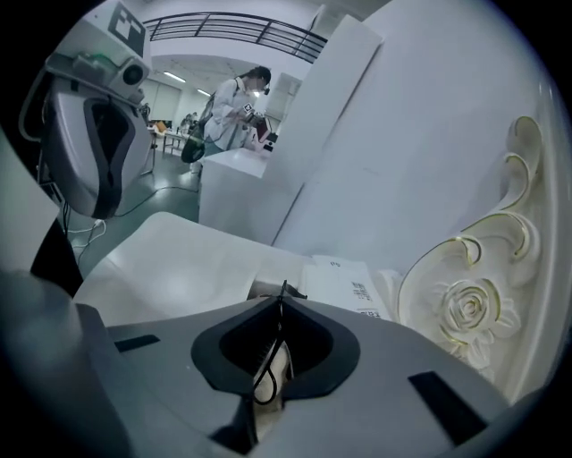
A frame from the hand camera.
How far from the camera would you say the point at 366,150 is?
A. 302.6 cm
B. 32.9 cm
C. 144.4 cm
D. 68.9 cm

B

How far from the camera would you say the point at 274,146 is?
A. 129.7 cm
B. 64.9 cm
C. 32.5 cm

B

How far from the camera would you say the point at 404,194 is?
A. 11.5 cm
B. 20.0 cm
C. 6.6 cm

B

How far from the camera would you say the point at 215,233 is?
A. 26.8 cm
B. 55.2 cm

A

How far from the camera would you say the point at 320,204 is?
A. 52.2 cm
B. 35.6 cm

A

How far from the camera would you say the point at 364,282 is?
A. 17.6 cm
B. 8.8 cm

A

